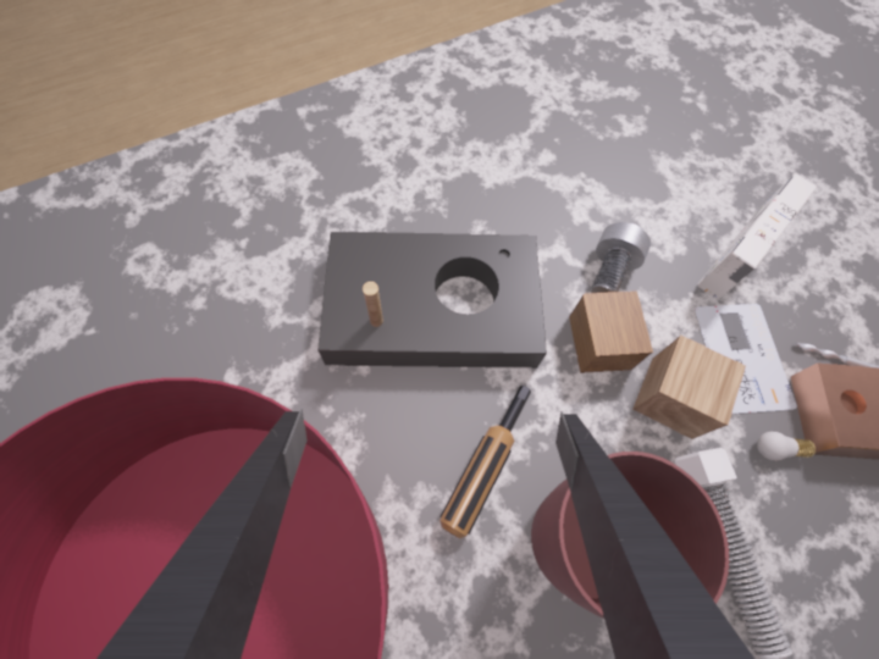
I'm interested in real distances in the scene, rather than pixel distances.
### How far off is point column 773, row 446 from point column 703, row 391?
About 69 mm

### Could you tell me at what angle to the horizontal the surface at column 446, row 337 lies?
About 0 degrees

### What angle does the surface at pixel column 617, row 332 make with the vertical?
About 90 degrees

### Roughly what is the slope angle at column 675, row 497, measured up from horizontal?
About 88 degrees

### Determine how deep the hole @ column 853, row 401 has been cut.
About 8 mm

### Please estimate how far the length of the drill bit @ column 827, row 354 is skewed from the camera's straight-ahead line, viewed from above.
About 76 degrees

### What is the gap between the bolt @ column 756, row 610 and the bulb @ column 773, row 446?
About 30 mm

